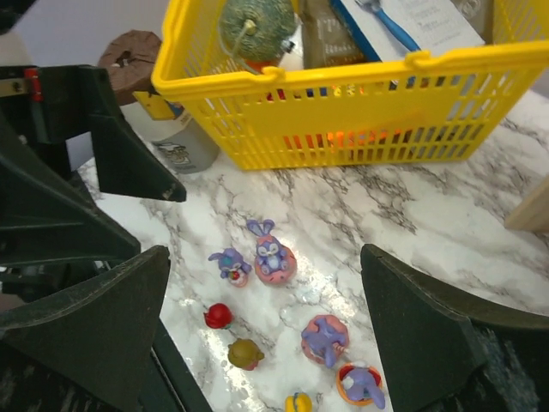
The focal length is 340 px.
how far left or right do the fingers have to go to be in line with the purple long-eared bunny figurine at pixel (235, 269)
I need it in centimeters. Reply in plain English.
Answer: The TCP must translate sideways to align with the purple long-eared bunny figurine at pixel (235, 269), by 5.4cm to the left.
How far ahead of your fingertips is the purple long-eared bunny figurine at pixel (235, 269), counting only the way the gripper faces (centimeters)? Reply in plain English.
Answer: Along where the gripper points, the separation between its tips and the purple long-eared bunny figurine at pixel (235, 269) is 17.0cm.
